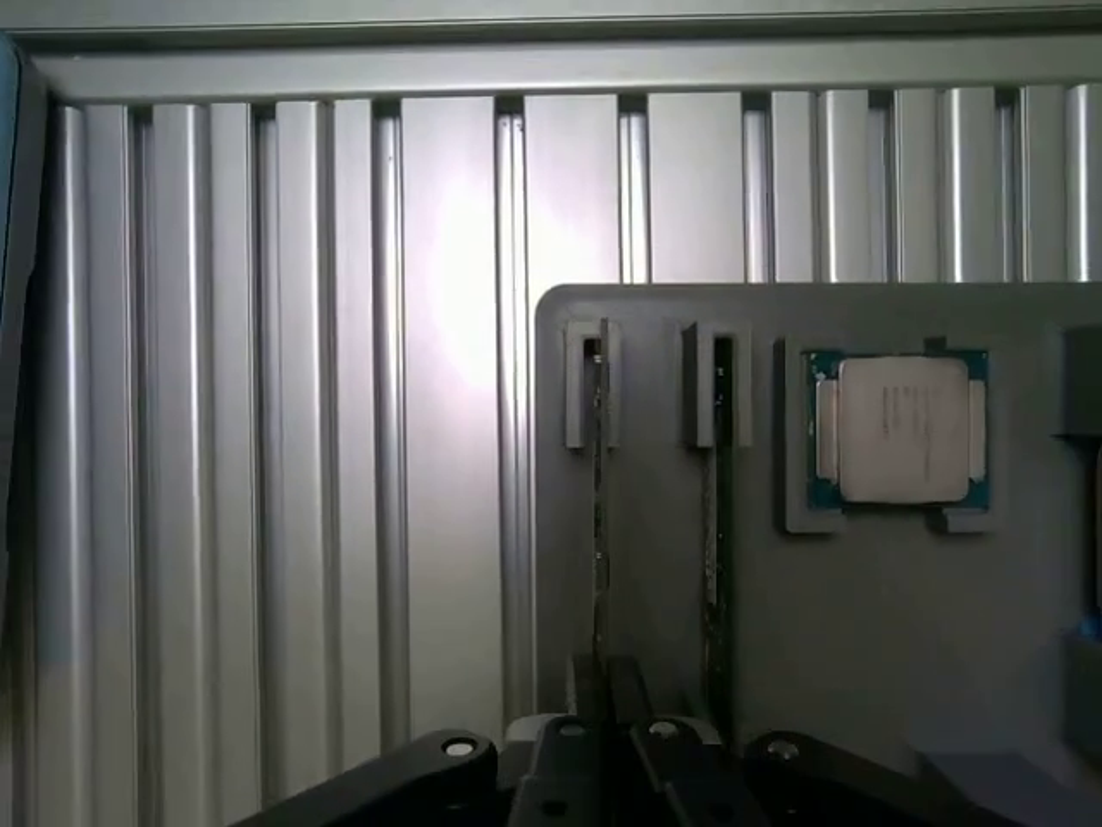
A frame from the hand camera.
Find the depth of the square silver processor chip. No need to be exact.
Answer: 19 cm from the camera.
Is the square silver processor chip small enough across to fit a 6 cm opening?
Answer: yes
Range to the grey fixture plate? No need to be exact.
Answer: 21 cm or so.
